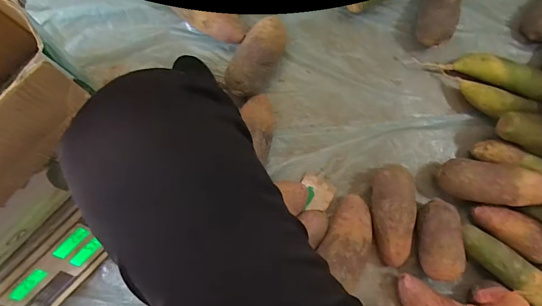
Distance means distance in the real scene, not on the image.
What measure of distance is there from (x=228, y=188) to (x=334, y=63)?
49.8 cm

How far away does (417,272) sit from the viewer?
641mm

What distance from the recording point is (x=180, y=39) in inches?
26.23

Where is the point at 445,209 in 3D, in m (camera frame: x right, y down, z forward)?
(0.291, 0.095, 0.594)

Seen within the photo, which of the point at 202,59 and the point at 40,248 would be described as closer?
the point at 40,248

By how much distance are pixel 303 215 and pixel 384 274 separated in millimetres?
198

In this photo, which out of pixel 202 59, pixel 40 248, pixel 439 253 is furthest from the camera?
pixel 202 59

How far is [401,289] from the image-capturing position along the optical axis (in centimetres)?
60.9

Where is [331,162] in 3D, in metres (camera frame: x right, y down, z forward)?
(0.115, 0.018, 0.672)

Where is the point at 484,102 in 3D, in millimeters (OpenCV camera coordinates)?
(394, -92, 655)

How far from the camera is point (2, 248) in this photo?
453mm

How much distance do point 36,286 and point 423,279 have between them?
64.5 cm

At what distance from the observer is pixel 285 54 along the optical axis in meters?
0.684

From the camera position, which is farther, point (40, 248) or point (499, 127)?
point (499, 127)

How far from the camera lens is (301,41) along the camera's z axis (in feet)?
2.247

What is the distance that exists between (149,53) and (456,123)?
0.592 metres

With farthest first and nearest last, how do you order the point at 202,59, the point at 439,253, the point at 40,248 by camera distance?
1. the point at 202,59
2. the point at 439,253
3. the point at 40,248

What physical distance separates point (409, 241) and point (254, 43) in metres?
0.422

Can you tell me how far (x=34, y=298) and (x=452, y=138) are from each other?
2.520ft

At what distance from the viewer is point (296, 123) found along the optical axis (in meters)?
0.660

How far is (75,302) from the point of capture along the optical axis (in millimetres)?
594

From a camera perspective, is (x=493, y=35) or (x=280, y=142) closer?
(x=280, y=142)

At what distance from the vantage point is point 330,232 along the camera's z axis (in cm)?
59.8
